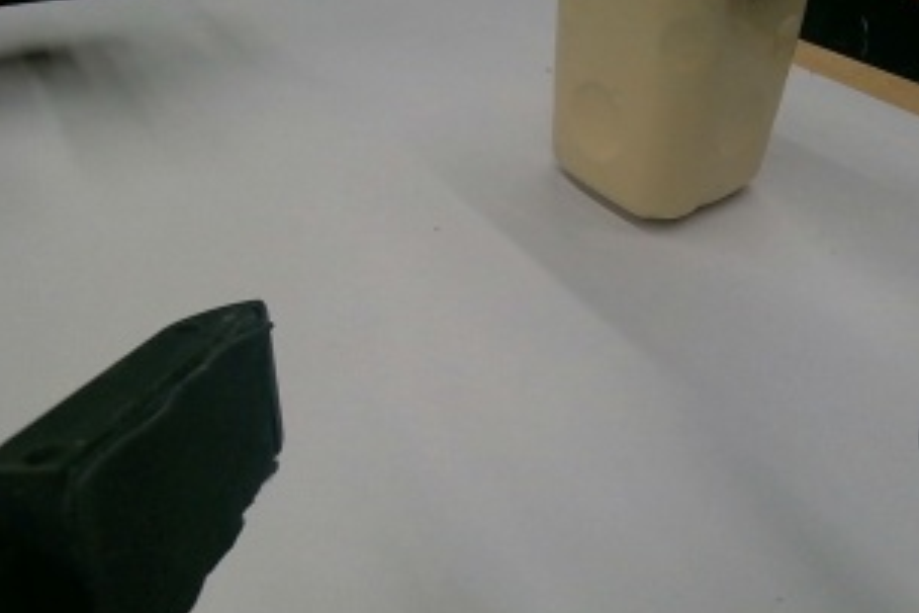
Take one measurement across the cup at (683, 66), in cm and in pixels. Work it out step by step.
True span ≈ 9.5 cm
Edge pixels: (555, 61), (785, 70)
Apparent span = √((785 − 555)² + (70 − 61)²) = 230 px
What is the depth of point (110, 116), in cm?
35.6
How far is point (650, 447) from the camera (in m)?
0.203
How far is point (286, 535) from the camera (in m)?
0.179
